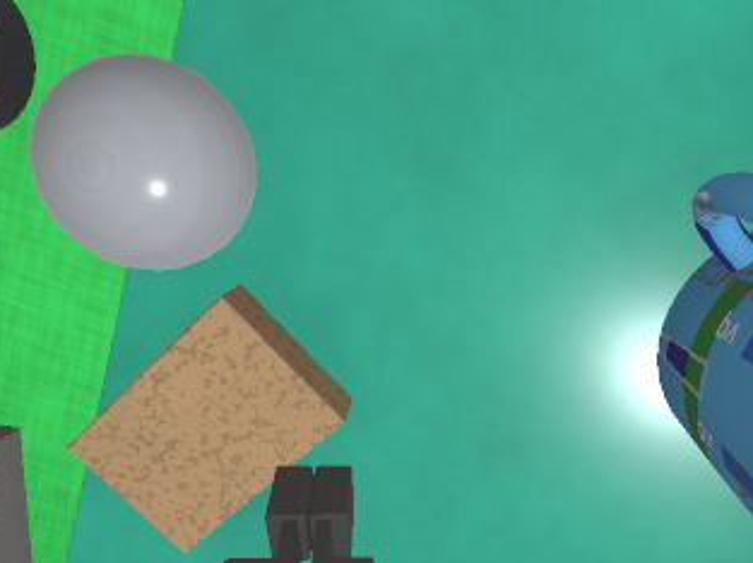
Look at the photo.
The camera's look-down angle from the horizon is 77°.
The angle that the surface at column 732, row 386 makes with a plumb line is 2°.
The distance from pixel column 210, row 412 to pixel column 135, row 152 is 8.9cm.
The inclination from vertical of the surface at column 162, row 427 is 90°.
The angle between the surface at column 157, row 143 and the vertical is 56°.
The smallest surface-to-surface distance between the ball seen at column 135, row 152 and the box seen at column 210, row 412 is 1.4cm.
